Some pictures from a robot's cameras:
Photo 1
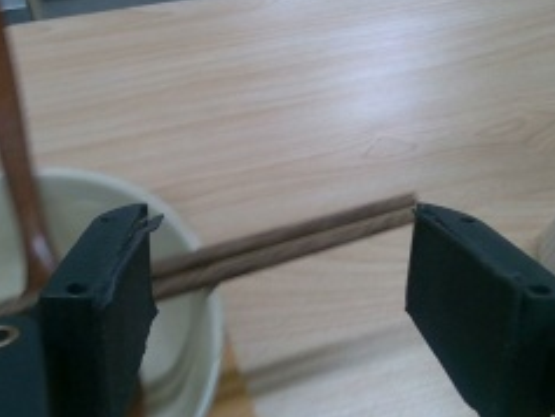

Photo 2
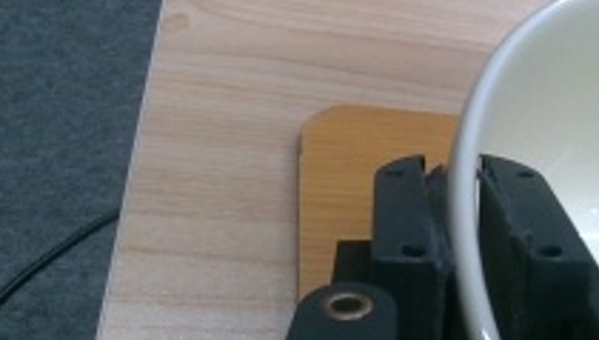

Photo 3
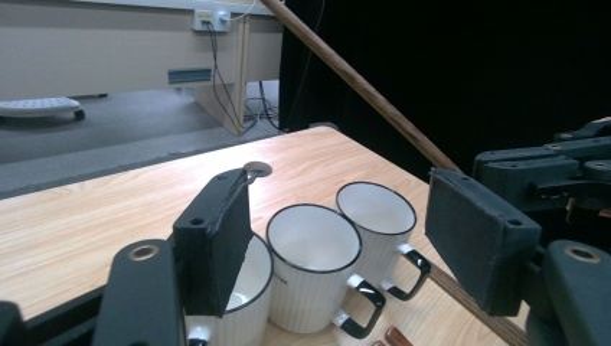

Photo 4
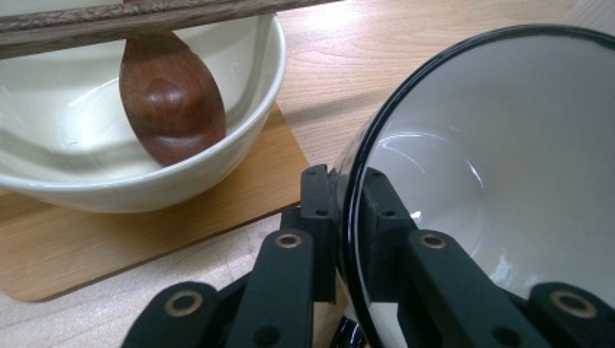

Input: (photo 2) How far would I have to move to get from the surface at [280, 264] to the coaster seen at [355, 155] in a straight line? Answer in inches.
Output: 1.4 in
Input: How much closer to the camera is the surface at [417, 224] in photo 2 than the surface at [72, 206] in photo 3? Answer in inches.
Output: 12.3 in
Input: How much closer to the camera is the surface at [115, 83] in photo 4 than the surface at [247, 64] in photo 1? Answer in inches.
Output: 6.6 in
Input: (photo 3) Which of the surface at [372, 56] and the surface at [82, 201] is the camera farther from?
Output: the surface at [372, 56]
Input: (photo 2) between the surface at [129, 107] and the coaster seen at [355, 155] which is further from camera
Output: the surface at [129, 107]
